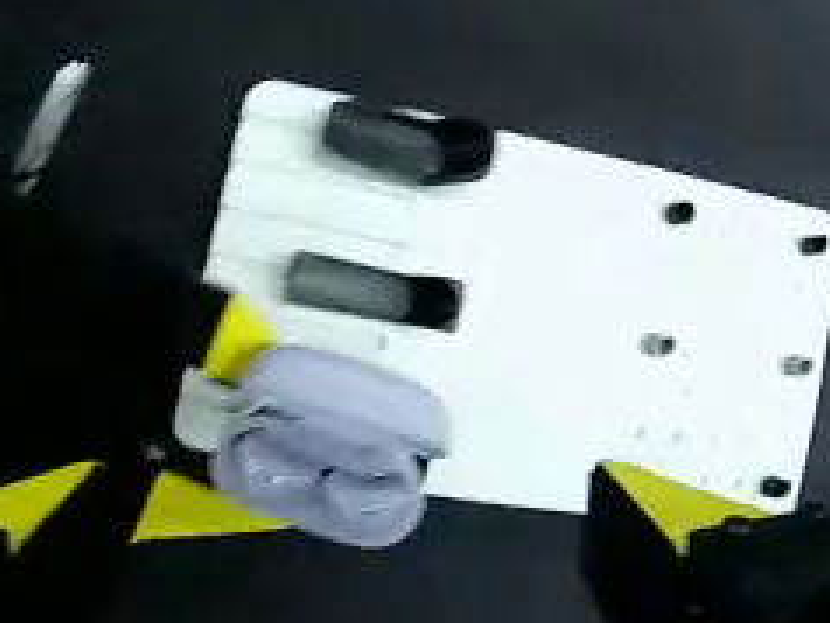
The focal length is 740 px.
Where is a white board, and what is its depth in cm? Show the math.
Position in the image: (576, 271)
Endpoints: (474, 498), (555, 144)
Apparent span = √((555 − 474)² + (498 − 144)²) = 363 px
Actual span ≈ 15.6 cm
Distance = focal length × actual span ÷ apparent span = 740 × 15.6 ÷ 363 = 31.8 cm
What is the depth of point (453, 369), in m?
0.30
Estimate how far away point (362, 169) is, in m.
0.31
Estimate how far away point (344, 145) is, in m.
0.29
